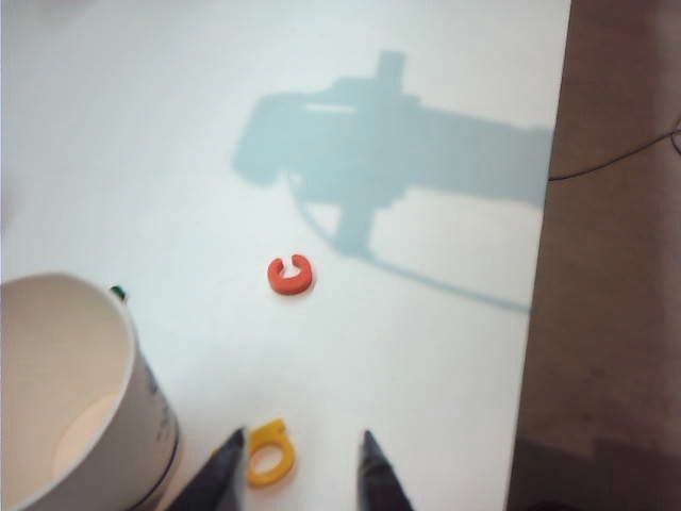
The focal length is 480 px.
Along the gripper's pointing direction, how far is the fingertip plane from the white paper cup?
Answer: 7.5 cm.
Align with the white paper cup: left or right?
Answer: Left.
